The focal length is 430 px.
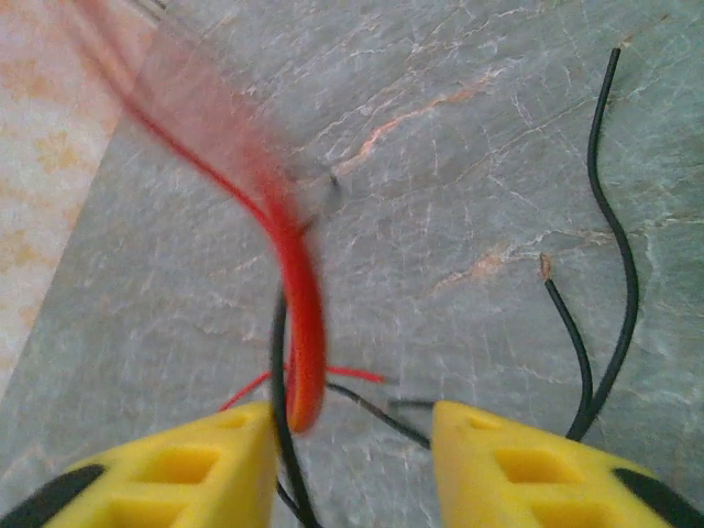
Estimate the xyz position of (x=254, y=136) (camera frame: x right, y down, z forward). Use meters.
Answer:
(-0.082, -0.099, 0.344)

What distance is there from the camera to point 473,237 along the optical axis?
0.659ft

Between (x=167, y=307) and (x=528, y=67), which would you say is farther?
(x=167, y=307)

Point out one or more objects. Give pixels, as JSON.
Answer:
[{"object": "blurred red cable", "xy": [303, 330]}, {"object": "black cable", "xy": [278, 374]}]

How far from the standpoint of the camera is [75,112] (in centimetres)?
59.0

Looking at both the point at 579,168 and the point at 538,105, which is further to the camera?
the point at 538,105

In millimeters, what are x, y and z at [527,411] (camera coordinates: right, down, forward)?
(66, 58, 164)

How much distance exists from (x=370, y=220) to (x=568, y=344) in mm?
121

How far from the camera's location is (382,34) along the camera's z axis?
28.7 cm

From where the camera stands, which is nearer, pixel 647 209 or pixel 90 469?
pixel 90 469

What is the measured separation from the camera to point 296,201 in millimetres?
287

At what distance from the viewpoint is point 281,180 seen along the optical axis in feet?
1.00

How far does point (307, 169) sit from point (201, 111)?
19.2 cm

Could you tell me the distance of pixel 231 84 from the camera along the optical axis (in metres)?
0.40

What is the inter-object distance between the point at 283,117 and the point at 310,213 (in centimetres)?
10.0

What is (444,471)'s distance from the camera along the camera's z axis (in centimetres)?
8.3

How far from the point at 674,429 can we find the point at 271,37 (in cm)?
39.1

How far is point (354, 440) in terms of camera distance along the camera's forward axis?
8.08 inches
